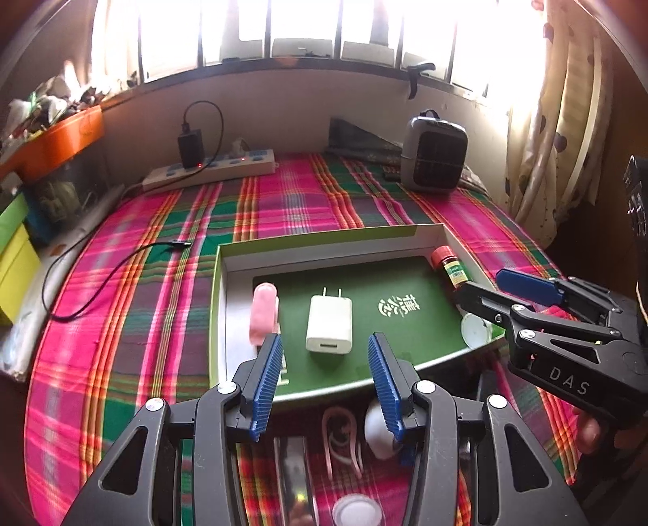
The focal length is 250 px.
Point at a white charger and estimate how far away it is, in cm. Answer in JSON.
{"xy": [329, 333], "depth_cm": 17.2}
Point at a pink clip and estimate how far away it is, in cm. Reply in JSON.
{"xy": [264, 313], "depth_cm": 17.6}
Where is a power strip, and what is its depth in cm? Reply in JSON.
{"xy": [259, 161], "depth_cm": 39.2}
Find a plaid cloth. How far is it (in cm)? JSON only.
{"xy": [138, 346], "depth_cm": 17.0}
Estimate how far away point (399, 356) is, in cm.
18.3
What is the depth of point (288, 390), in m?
0.16
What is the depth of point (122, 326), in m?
0.18
